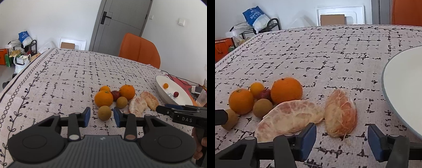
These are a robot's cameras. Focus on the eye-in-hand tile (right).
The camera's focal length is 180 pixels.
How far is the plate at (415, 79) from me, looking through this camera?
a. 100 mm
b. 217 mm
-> b
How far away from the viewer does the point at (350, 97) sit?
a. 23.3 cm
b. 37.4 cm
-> a
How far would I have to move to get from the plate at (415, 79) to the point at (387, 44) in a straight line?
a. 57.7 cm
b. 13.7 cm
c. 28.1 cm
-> b
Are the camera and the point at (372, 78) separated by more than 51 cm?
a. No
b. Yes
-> a
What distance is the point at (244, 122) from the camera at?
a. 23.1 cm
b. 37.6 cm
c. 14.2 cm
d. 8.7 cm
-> a
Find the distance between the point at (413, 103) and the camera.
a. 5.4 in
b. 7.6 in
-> b
